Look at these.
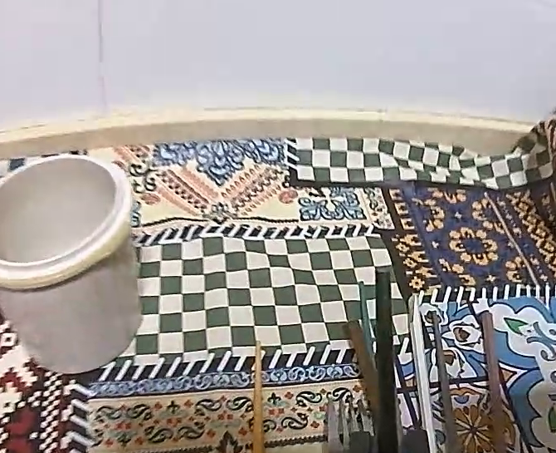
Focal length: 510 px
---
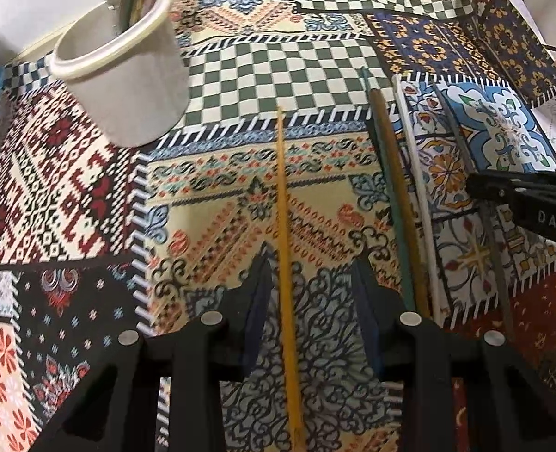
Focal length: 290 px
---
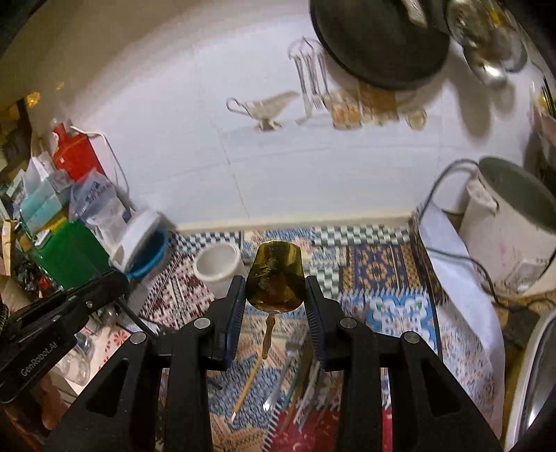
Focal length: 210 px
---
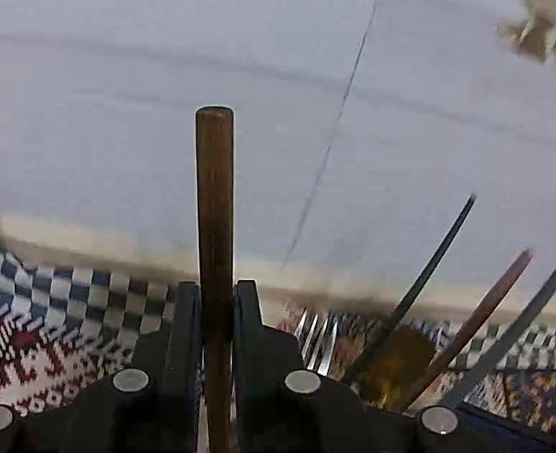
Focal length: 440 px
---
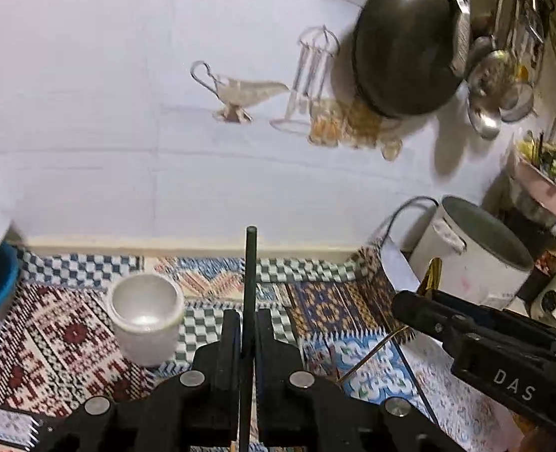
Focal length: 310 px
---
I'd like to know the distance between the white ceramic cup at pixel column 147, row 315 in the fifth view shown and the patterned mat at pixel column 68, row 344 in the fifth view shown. Straight line: 12.4 cm.
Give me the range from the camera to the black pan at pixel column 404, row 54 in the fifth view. It's about 33.3 cm away.
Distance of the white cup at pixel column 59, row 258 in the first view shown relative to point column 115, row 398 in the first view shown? Somewhere around 9.4 cm.
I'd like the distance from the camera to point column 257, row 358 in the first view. It's roughly 29.0 cm from the lens.
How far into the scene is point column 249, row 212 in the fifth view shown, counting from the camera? Depth: 50.1 cm.
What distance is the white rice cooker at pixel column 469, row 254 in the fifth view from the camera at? It's roughly 45.7 cm from the lens.
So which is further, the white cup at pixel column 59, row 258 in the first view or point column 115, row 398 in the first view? That would be point column 115, row 398 in the first view.
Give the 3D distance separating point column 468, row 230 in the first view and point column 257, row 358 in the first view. Estimated: 21.2 cm.
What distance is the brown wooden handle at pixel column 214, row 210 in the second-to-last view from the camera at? The camera is 10.0 cm from the brown wooden handle at pixel column 214, row 210 in the second-to-last view.
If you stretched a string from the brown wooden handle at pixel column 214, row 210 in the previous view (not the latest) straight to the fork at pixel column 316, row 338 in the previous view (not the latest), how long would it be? roughly 26.1 cm
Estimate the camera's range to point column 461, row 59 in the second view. I'd estimate 22.7 cm.
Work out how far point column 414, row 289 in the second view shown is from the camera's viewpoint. Maybe 15.6 cm.
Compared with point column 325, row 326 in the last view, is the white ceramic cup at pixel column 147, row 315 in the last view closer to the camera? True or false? True.
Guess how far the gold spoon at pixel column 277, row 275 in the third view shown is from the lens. Maybe 10.7 cm.
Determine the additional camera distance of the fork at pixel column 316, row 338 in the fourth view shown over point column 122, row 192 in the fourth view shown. Looks like 5.8 cm.
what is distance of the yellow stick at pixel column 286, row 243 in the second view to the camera That's 16.7 cm.
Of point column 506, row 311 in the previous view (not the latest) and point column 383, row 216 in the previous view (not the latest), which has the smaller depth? The closer one is point column 383, row 216 in the previous view (not the latest).
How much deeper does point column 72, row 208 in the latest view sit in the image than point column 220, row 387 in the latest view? It's 31.9 cm deeper.
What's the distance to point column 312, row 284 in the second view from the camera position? Roughly 16.2 cm from the viewpoint.
